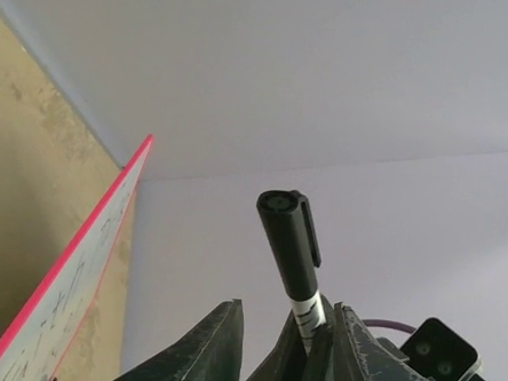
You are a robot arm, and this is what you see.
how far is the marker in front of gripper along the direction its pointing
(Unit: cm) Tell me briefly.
1.1 cm ahead.
